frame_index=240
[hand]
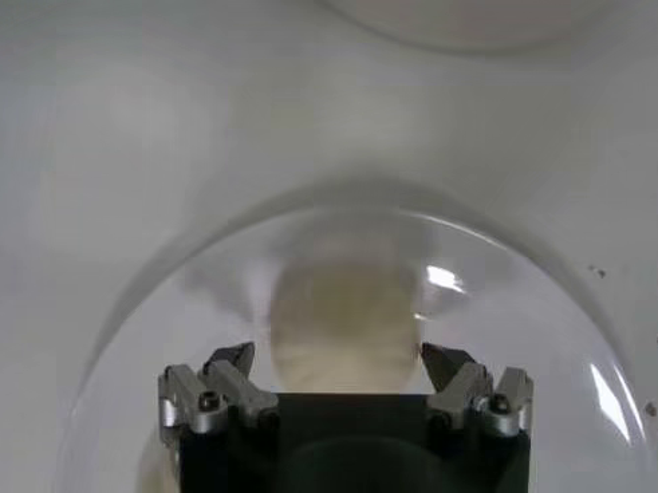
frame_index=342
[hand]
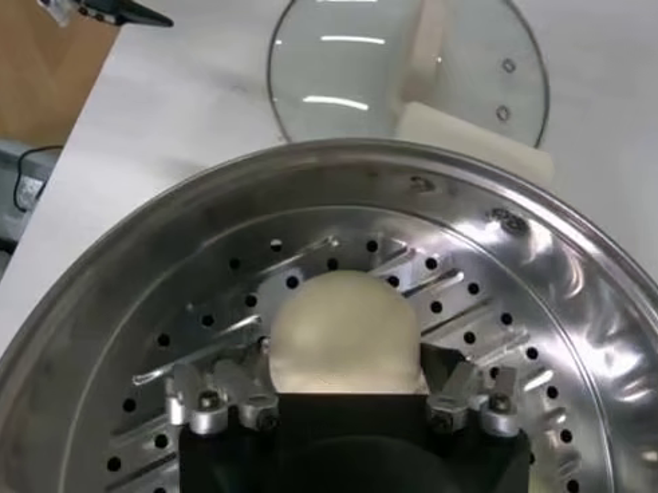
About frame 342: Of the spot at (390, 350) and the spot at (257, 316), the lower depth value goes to the spot at (390, 350).
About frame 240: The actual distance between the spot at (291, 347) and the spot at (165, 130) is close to 15 cm.
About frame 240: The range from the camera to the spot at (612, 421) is 25 cm.
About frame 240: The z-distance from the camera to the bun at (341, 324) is 25 cm.
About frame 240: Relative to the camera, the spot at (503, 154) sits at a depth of 27 cm.
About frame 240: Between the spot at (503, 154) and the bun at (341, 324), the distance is 14 cm.
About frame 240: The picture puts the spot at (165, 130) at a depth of 26 cm.
